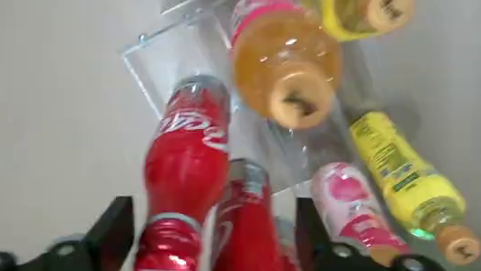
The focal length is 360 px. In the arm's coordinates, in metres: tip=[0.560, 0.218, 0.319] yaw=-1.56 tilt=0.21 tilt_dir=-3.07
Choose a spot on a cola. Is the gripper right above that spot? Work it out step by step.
Cola: at (186, 181)
Going straight down, the gripper lands at: (222, 144)
Error right in the image ≈ -0.017 m
Error up in the image ≈ -0.004 m
Image right, in the arm's axes = (cos(yaw), sin(yaw)) = (cos(-1.56), sin(-1.56)) = (0.011, -1.000)
Image up, in the arm's axes = (-sin(yaw), cos(yaw)) = (1.000, 0.011)
Move = error right × image right + error up × image up = -0.017 × (0.011, -1.000) + (-0.004) × (1.000, 0.011) = (-0.004, 0.017) m
New position = tip + move = (0.560, 0.218) + (-0.004, 0.017) = (0.556, 0.235) m
Length of the move = √((-0.004)² + 0.017²) = 0.017 m
Lined up (within 0.02 m)? 0.017 < 0.02, so yes
